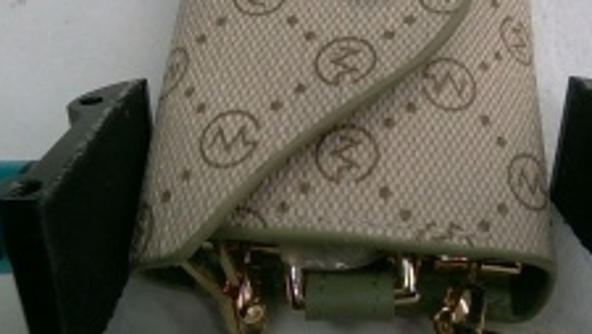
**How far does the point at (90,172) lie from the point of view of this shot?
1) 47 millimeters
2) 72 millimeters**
2) 72 millimeters

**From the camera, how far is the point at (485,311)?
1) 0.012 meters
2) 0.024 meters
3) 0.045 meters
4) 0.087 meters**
4) 0.087 meters

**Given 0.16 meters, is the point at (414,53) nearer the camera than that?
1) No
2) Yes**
2) Yes

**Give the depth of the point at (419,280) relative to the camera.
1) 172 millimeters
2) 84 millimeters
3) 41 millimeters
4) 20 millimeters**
2) 84 millimeters

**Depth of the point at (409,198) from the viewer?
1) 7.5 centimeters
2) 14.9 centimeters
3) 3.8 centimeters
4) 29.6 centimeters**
1) 7.5 centimeters

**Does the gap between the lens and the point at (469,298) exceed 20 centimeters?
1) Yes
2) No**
2) No

